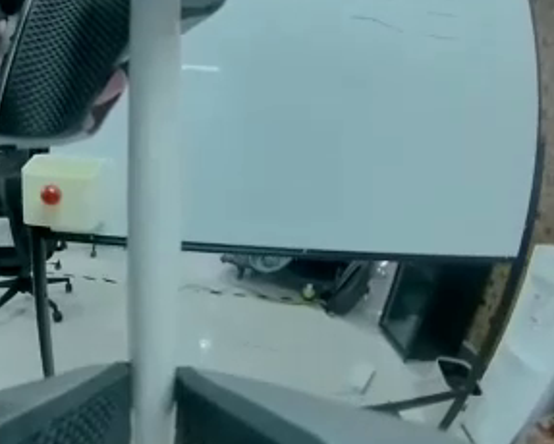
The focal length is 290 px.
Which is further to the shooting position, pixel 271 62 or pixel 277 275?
pixel 277 275

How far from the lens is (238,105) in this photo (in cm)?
47.3

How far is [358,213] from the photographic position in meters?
0.591

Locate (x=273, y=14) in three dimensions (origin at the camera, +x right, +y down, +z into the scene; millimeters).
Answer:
(19, -356, 461)

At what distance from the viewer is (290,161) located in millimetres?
524

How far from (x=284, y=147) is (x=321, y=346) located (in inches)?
58.33

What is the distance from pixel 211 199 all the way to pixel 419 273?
64.86 inches

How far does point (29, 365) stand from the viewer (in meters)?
0.900

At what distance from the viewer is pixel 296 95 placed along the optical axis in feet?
1.649

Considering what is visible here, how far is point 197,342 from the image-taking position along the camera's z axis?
1.485 metres

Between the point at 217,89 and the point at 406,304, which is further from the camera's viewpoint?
the point at 406,304

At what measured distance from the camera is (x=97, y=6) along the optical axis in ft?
0.274

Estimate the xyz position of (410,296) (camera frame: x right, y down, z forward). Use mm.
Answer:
(819, 435, 1835)

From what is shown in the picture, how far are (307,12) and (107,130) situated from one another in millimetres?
415

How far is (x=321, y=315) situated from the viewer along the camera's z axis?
2.070 metres

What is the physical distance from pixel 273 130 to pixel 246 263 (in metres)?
1.867

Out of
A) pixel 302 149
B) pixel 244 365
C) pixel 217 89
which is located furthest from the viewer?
pixel 244 365
